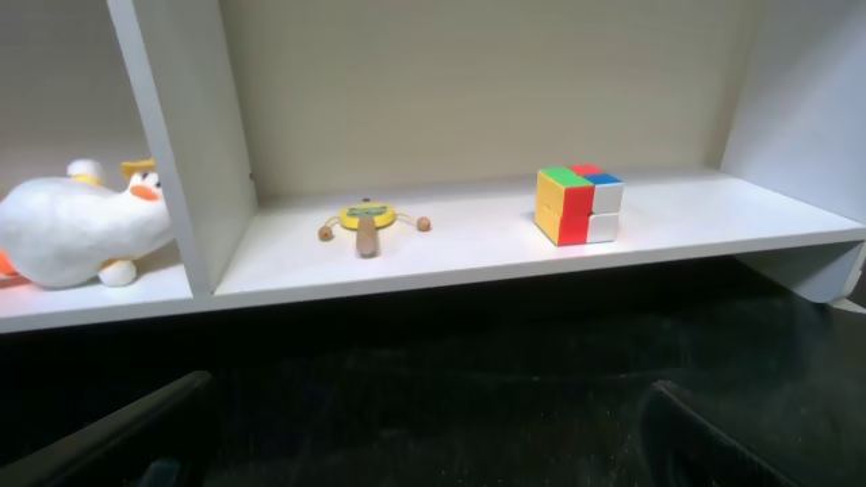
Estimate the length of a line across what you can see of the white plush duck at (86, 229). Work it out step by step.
Physical size ≈ 9.0 cm
Endpoints: (85, 160), (88, 279)
Apparent size = √((88 - 85)² + (279 - 160)²) = 119 px
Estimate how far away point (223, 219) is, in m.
0.35
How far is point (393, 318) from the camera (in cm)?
42.6
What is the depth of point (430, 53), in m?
0.44
